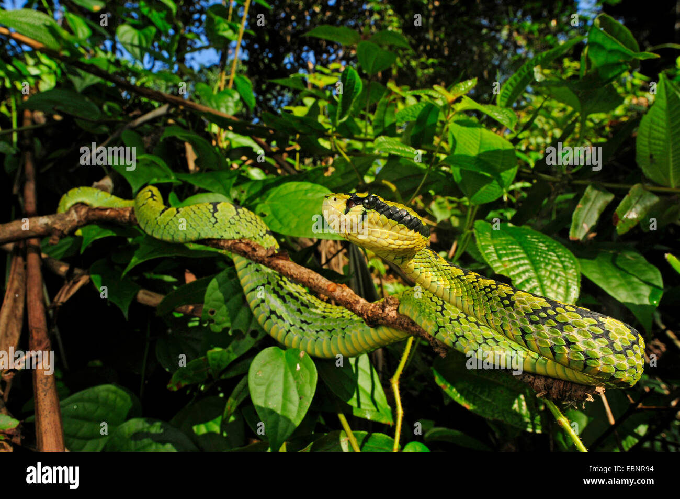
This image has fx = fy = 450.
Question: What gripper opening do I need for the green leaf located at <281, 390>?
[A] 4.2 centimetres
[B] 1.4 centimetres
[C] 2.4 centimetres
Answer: [A] 4.2 centimetres

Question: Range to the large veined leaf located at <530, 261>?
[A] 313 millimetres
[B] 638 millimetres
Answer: [A] 313 millimetres

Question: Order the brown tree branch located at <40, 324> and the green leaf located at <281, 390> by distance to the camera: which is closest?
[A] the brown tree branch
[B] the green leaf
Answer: [B] the green leaf

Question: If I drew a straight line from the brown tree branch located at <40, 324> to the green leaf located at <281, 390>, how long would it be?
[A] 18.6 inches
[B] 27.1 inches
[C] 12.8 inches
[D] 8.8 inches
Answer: [D] 8.8 inches

